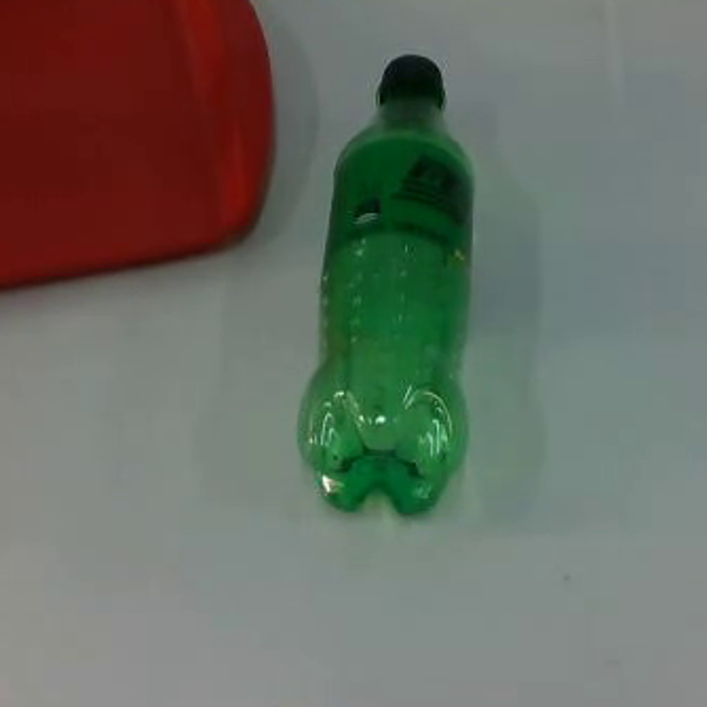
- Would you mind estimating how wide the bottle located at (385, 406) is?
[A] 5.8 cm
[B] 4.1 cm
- A
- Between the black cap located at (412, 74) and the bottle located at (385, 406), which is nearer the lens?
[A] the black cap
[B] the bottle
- B
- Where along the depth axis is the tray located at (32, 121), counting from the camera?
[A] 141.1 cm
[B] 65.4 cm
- B
